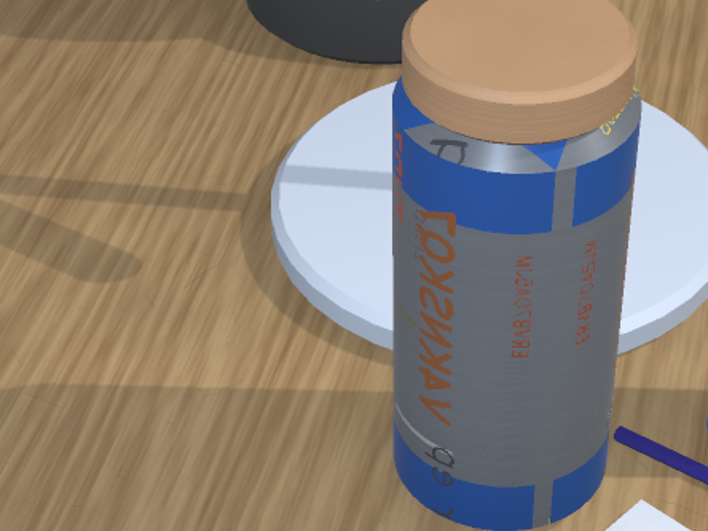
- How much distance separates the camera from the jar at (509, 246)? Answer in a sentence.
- The camera is separated from the jar at (509, 246) by 44.3 cm.
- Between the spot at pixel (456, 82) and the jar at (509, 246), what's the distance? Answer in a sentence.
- In the real scene, the spot at pixel (456, 82) and the jar at (509, 246) are separated by 4.5 cm, point to point.
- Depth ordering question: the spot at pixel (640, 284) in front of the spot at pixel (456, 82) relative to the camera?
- no
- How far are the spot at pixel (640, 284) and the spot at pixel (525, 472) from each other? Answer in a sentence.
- The Euclidean distance from the spot at pixel (640, 284) to the spot at pixel (525, 472) measures 10.6 cm.
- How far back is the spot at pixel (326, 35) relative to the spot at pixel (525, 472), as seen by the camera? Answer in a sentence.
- Compared with the spot at pixel (525, 472), the spot at pixel (326, 35) is farther from the lens by 20.0 cm.
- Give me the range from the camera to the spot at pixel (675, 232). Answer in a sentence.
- The camera sees the spot at pixel (675, 232) at a depth of 59.5 cm.
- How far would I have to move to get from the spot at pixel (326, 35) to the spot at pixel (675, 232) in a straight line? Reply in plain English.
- Straight-line distance, the spot at pixel (326, 35) to the spot at pixel (675, 232): 16.9 cm.
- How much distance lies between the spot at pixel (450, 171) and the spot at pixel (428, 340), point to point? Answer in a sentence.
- The distance of the spot at pixel (450, 171) from the spot at pixel (428, 340) is about 5.7 cm.
